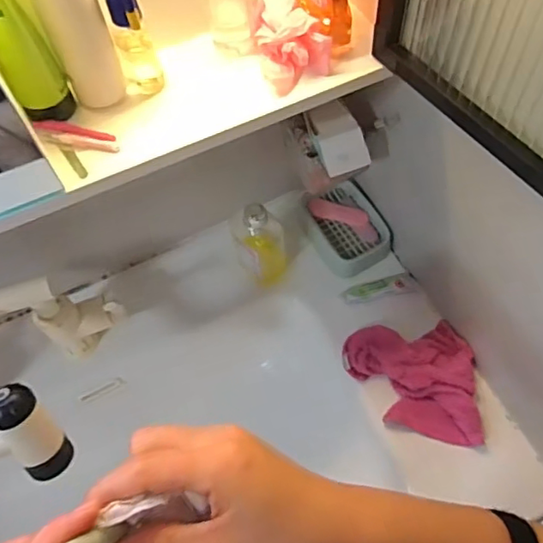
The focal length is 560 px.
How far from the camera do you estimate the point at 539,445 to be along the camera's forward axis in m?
0.624

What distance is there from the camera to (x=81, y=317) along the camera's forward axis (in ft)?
2.168

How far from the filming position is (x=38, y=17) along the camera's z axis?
14.40 inches

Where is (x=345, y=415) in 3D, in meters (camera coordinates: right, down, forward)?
(0.091, 0.174, 0.703)

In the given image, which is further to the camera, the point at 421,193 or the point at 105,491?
the point at 421,193

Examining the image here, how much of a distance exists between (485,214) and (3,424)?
0.434 metres

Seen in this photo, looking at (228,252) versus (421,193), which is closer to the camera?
(421,193)

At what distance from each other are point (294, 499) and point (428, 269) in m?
0.443

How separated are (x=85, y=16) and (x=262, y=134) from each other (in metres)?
0.477

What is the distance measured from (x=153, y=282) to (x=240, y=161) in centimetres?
23.0

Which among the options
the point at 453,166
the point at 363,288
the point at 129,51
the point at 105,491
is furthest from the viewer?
the point at 363,288

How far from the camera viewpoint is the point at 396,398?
67.4 centimetres

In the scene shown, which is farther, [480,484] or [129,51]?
[480,484]

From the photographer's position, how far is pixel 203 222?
0.892 meters

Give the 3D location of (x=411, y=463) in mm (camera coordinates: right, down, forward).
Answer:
(159, 216, 654)

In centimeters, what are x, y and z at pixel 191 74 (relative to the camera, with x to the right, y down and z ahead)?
(-6.6, -16.2, 45.3)

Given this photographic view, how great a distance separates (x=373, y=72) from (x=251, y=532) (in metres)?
0.336

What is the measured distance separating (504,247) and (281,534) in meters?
0.339

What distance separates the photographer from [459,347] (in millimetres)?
670

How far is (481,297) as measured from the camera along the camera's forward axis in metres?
0.593

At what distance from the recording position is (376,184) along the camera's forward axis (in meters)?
0.727

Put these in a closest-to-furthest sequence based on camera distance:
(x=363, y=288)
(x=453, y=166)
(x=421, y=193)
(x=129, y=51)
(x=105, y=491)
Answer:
(x=105, y=491) < (x=129, y=51) < (x=453, y=166) < (x=421, y=193) < (x=363, y=288)

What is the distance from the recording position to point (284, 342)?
739 millimetres
